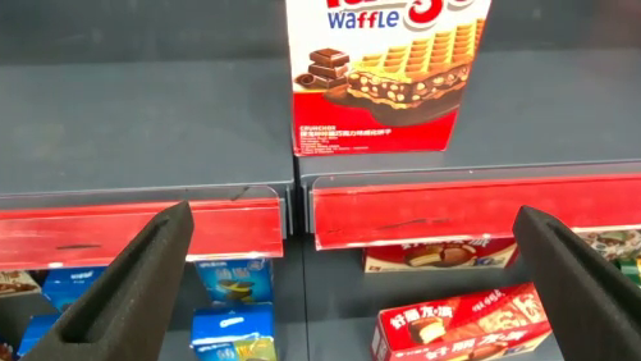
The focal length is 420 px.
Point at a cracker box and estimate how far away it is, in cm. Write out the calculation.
Pixel: (381, 51)
Opposite edges: (292, 78), (467, 78)
Size in the image = 467 − 292 = 175 px
True size ≈ 9.4 cm
Depth = focal length × true size ÷ size in the image = 420 × 9.4 ÷ 175 = 22.6 cm
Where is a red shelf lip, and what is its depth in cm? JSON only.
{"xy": [367, 215], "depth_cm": 25.6}
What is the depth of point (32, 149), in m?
0.269
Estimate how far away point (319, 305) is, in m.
0.646
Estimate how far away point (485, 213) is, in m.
0.263
